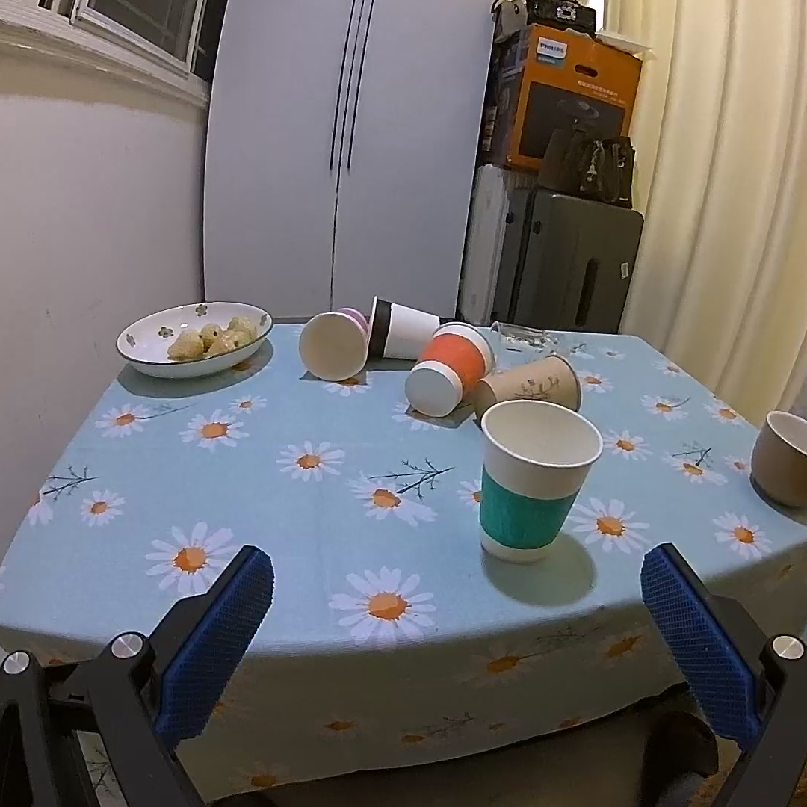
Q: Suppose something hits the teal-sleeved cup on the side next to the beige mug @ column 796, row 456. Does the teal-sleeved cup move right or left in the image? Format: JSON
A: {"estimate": "left"}
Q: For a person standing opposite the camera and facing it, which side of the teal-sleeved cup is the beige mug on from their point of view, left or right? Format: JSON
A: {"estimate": "left"}
